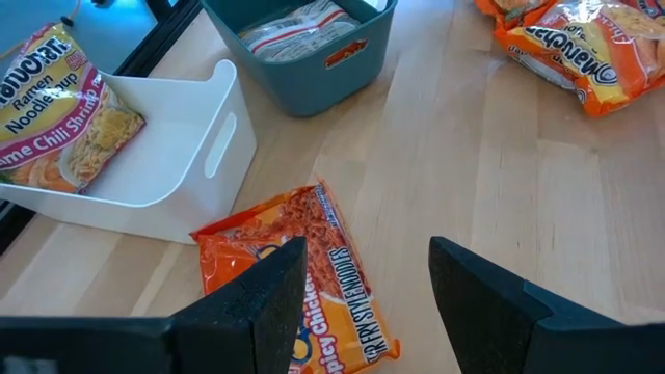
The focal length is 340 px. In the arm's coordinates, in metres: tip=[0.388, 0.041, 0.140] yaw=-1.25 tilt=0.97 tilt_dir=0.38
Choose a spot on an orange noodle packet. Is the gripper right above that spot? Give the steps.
Orange noodle packet: pixel (335, 308)
Where the gripper would land: (368, 331)
Gap right in the picture ~ -0.021 m
Gap up in the picture ~ 0.013 m
Picture right, in the arm's axes = (cos(yaw), sin(yaw)) = (cos(-1.25), sin(-1.25)) = (0.315, -0.949)
Picture up, in the arm's axes = (-sin(yaw), cos(yaw)) = (0.949, 0.315)
Move = gap right * picture right + gap up * picture up = -0.021 * (0.315, -0.949) + 0.013 * (0.949, 0.315) = (0.006, 0.024) m
Goal = tip + move = (0.388, 0.041) + (0.006, 0.024) = (0.394, 0.065) m
Distance to move = sqrt(0.006**2 + 0.024**2) = 0.025 m
Lined up (within 0.02 m)? 0.025 >= 0.02, so no
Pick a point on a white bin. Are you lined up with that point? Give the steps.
White bin: pixel (156, 156)
Where the gripper would land: (368, 331)
Gap right in the picture ~ -0.201 m
Gap up in the picture ~ 0.172 m
Picture right, in the arm's axes = (cos(yaw), sin(yaw)) = (cos(-1.25), sin(-1.25)) = (0.315, -0.949)
Picture up, in the arm's axes = (-sin(yaw), cos(yaw)) = (0.949, 0.315)
Move = gap right * picture right + gap up * picture up = -0.201 * (0.315, -0.949) + 0.172 * (0.949, 0.315) = (0.100, 0.245) m
Goal = tip + move = (0.388, 0.041) + (0.100, 0.245) = (0.488, 0.286) m
Distance to move = sqrt(0.100**2 + 0.245**2) = 0.265 m
Lined up (within 0.02 m)? 0.265 >= 0.02, so no
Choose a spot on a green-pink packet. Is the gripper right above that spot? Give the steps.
Green-pink packet: pixel (62, 114)
Where the gripper would land: (368, 331)
Gap right in the picture ~ -0.243 m
Gap up in the picture ~ 0.162 m
Picture right, in the arm's axes = (cos(yaw), sin(yaw)) = (cos(-1.25), sin(-1.25)) = (0.315, -0.949)
Picture up, in the arm's axes = (-sin(yaw), cos(yaw)) = (0.949, 0.315)
Move = gap right * picture right + gap up * picture up = -0.243 * (0.315, -0.949) + 0.162 * (0.949, 0.315) = (0.077, 0.282) m
Goal = tip + move = (0.388, 0.041) + (0.077, 0.282) = (0.465, 0.323) m
Distance to move = sqrt(0.077**2 + 0.282**2) = 0.292 m
Lined up (within 0.02 m)? 0.292 >= 0.02, so no
